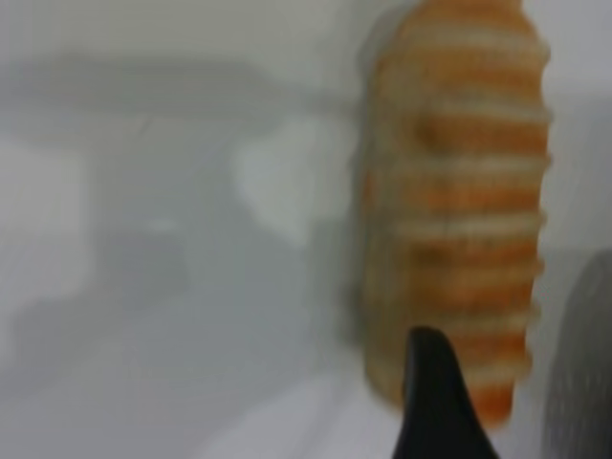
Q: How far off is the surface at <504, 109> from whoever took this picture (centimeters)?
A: About 19.6 cm
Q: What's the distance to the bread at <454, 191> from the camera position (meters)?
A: About 0.191 m
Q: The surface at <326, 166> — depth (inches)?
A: About 8.7 in
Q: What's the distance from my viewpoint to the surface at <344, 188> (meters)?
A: About 0.222 m
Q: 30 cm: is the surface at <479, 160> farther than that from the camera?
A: No
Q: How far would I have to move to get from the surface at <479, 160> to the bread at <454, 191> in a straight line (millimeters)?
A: About 13 mm
